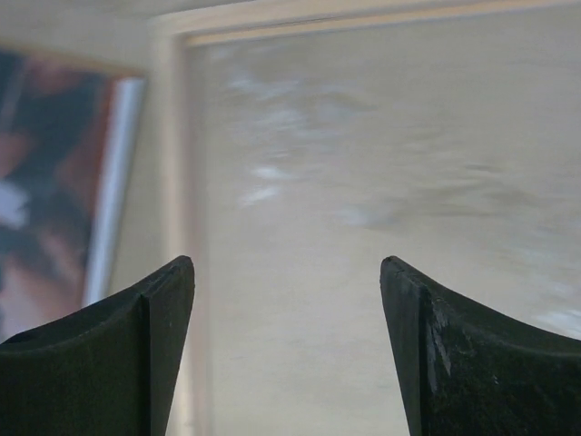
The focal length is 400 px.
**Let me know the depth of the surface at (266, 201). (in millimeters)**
306 millimeters.

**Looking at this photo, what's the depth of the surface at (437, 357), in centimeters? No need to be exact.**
9 centimeters.

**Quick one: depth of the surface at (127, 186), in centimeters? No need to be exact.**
34 centimeters.

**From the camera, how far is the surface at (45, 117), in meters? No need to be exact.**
0.35 meters.

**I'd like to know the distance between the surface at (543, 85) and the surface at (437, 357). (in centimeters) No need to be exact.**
23 centimeters.

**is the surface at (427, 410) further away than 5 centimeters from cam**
Yep.

